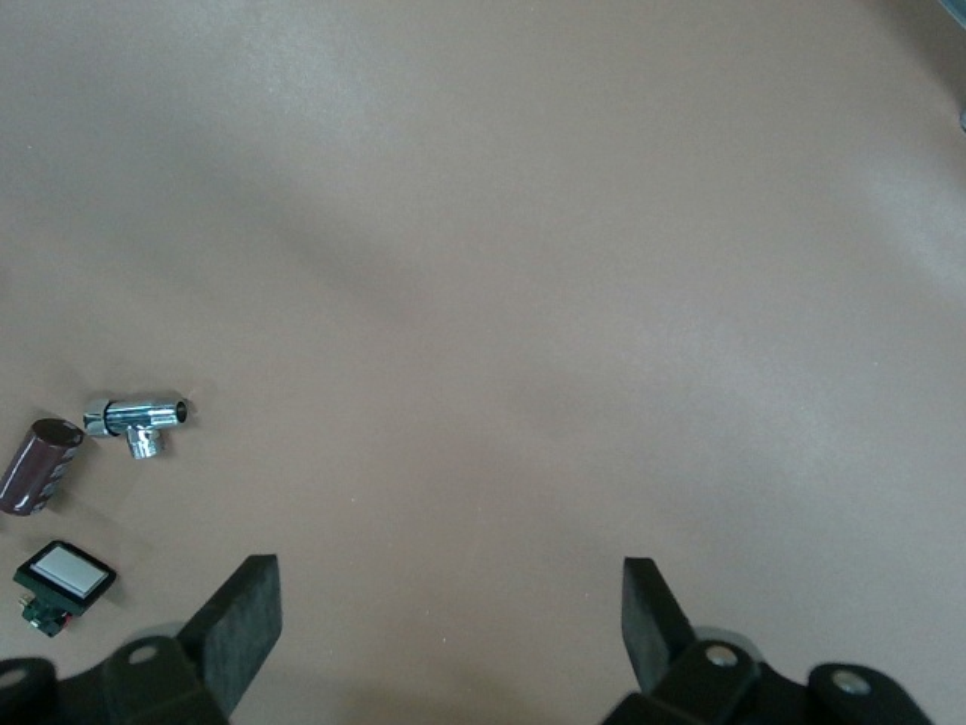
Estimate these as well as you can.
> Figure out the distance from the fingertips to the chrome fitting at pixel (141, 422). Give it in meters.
0.303 m from the fingertips.
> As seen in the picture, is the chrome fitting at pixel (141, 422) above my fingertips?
Yes.
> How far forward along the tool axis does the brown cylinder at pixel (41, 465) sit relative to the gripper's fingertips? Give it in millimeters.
I'd say 213 mm.
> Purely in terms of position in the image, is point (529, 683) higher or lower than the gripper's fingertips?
In the image, point (529, 683) appears lower than the gripper's fingertips.
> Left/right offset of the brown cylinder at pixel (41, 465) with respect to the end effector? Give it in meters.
Just about 0.281 m to the left.
